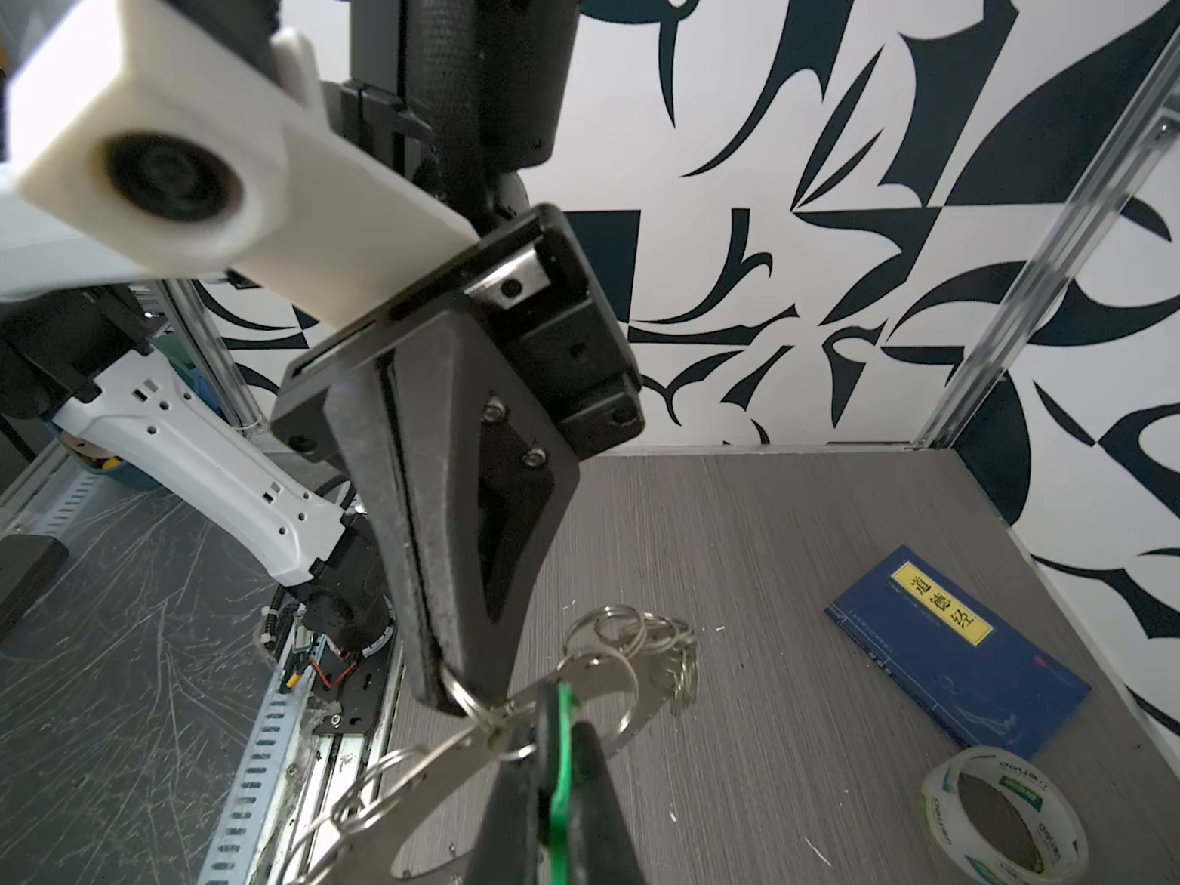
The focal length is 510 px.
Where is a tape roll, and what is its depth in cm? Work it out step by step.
Pixel: (1049, 819)
Edges: (956, 864), (1053, 784)
Size in the image = sqrt((1053 - 956)^2 + (864 - 784)^2) = 126 px
Physical size: about 9.8 cm
Distance = focal length * physical size / size in the image = 510 * 9.8 / 126 = 39.7 cm
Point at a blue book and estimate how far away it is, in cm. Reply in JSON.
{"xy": [999, 693], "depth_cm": 47.8}
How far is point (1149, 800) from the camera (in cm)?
43.6
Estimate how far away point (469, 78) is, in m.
0.154
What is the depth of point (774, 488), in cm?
66.7
